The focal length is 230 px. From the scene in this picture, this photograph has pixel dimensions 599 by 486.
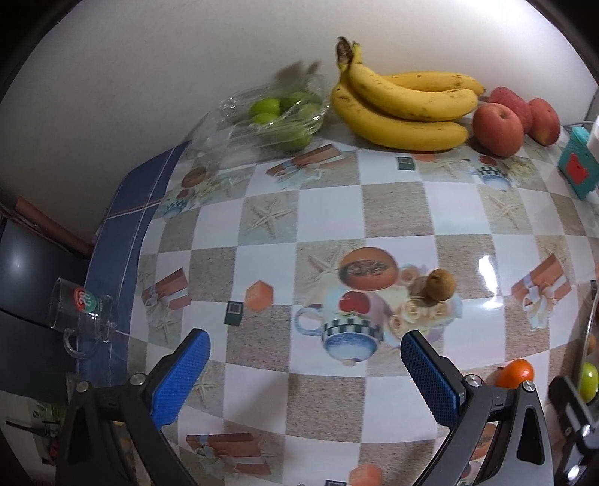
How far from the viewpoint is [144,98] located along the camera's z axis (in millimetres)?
276

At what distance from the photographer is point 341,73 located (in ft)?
0.663

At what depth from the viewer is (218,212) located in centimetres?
26.8

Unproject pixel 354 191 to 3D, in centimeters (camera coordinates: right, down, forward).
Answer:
(5.3, -7.5, 22.7)

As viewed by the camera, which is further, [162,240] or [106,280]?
[106,280]

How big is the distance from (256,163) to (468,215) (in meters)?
0.266

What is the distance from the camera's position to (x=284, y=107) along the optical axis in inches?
11.20

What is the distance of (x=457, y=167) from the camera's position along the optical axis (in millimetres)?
203

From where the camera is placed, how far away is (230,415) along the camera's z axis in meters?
0.182

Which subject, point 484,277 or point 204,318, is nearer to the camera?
point 484,277

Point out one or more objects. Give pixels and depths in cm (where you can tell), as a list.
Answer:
- glass mug [81, 314]
- brown kiwi [440, 286]: 15.6 cm

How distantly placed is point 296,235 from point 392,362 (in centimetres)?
14.8

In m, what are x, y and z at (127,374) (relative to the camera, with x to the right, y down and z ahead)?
(-0.254, 0.160, 0.232)

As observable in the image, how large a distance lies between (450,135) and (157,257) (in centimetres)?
40.3

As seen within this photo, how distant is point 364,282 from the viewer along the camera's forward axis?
19.5cm

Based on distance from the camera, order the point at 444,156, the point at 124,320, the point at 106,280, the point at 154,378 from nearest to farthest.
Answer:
the point at 154,378
the point at 444,156
the point at 124,320
the point at 106,280

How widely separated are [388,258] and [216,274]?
0.178 m

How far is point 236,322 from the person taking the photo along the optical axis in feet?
0.706
